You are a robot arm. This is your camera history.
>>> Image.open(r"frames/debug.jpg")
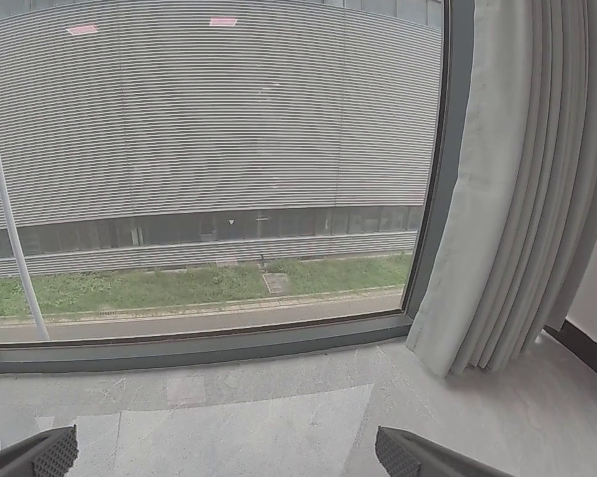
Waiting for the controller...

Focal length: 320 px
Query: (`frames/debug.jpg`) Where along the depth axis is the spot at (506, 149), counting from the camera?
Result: 69.3 cm.
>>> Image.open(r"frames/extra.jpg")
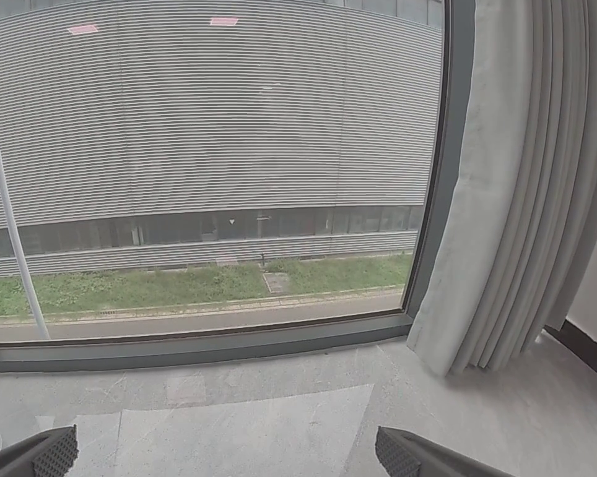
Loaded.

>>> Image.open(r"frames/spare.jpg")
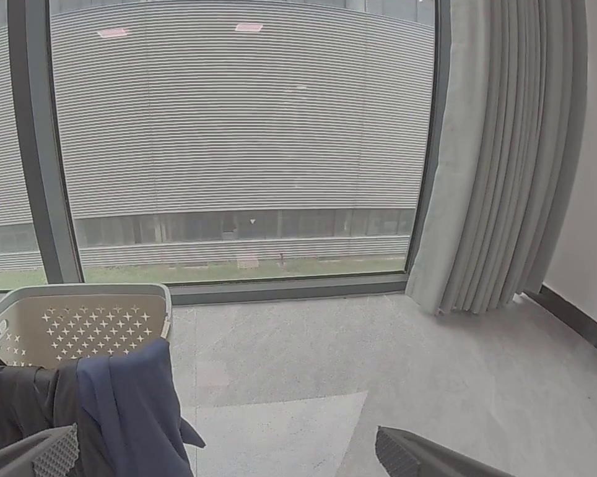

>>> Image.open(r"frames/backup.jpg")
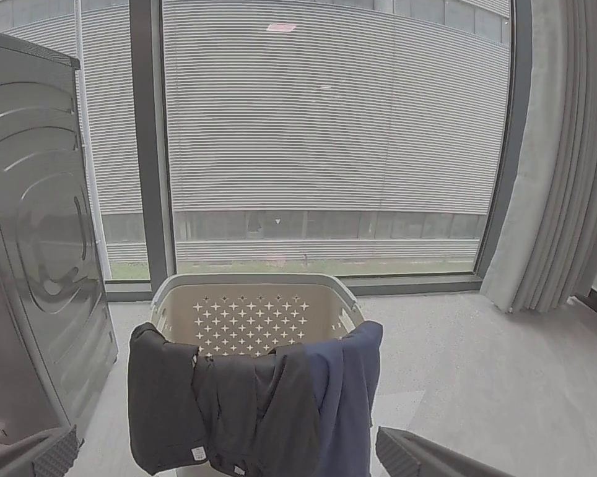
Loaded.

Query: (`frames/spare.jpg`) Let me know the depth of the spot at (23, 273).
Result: 97.4 cm, roughly.
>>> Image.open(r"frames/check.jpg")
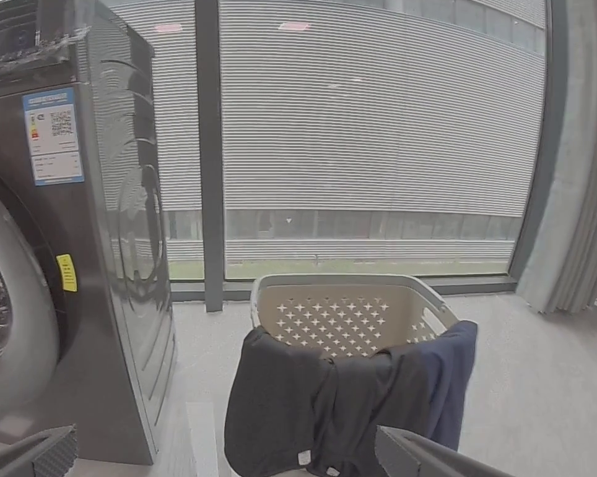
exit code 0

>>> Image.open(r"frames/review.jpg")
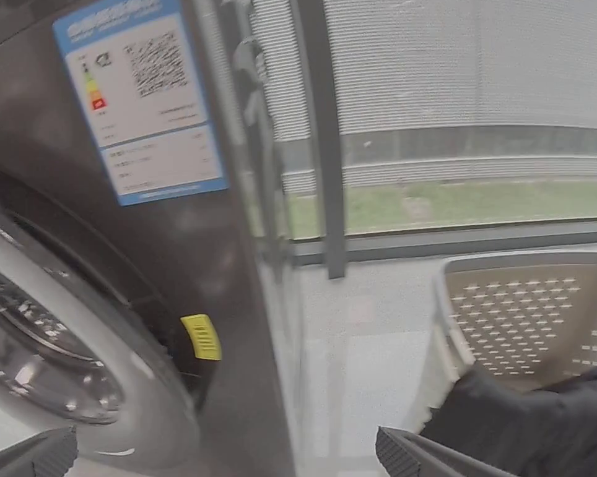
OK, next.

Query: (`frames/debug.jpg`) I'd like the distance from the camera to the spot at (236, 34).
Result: Roughly 69.8 cm from the viewpoint.
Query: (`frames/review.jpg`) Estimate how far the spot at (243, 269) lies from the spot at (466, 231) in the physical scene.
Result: Around 109.3 cm.
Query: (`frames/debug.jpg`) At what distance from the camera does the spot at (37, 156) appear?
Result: 60.7 cm, roughly.
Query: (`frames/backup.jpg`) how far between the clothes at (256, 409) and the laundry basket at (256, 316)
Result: 27.8 cm
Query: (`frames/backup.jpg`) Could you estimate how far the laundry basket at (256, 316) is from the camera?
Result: The camera is 71.4 cm from the laundry basket at (256, 316).
